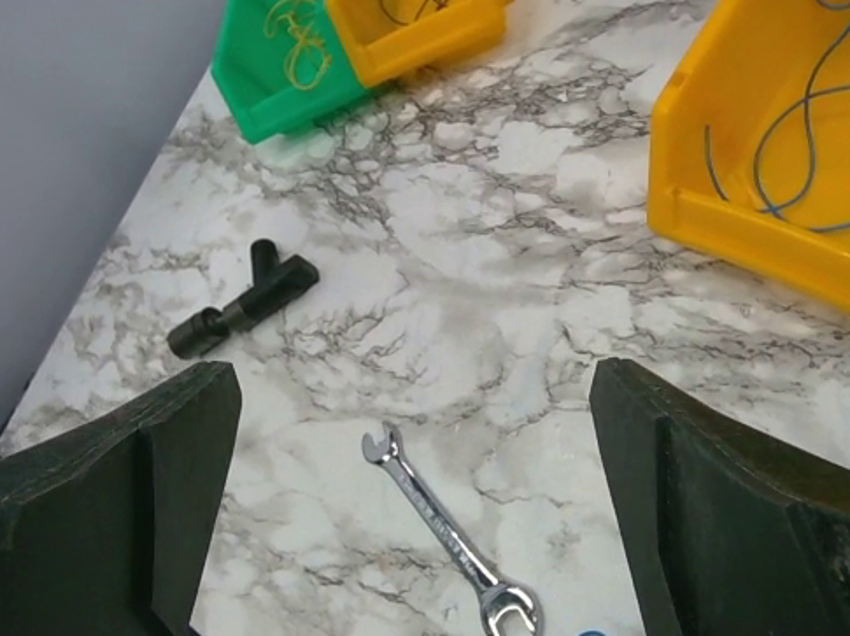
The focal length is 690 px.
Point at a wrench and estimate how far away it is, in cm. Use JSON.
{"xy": [503, 598], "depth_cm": 32.9}
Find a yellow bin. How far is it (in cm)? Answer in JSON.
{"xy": [840, 218], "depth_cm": 31.7}
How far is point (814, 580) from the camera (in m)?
0.06
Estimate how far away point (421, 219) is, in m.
0.47
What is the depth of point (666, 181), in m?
0.32
